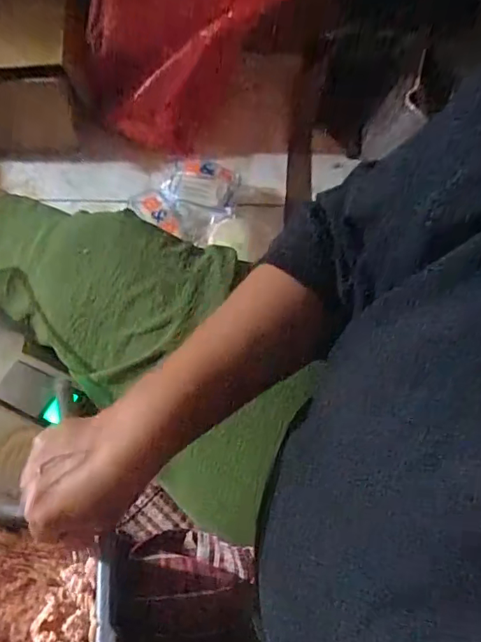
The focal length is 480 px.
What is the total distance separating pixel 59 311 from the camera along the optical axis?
1.616ft

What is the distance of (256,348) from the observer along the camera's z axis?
1.136 ft

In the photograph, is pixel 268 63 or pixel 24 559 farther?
pixel 268 63

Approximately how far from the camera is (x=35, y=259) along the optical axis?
51.0 centimetres

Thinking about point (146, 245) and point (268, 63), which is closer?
point (146, 245)

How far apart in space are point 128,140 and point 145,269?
43.6 centimetres

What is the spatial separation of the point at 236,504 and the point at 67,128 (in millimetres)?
629

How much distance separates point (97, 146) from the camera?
0.84m

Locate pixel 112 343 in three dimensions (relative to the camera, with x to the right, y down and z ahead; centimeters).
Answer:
(-13.2, 2.9, 47.9)

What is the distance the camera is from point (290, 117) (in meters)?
0.85

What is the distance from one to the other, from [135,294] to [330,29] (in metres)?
0.46

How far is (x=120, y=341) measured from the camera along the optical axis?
0.48m

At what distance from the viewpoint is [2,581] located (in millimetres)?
329

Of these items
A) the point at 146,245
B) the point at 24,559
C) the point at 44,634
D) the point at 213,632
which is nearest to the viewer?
the point at 44,634

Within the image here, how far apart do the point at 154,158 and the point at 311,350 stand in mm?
633

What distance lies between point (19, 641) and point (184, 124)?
758 millimetres

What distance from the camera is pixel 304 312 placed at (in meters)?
0.35

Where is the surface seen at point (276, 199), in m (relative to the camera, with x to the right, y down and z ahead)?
(0.045, -0.162, 0.811)

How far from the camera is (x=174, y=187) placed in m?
0.71

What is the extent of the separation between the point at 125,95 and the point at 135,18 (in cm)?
8.5

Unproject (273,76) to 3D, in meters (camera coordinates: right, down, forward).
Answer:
(0.034, -0.313, 0.794)

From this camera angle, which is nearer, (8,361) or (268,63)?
(8,361)

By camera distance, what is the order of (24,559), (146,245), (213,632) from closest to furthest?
(24,559)
(213,632)
(146,245)
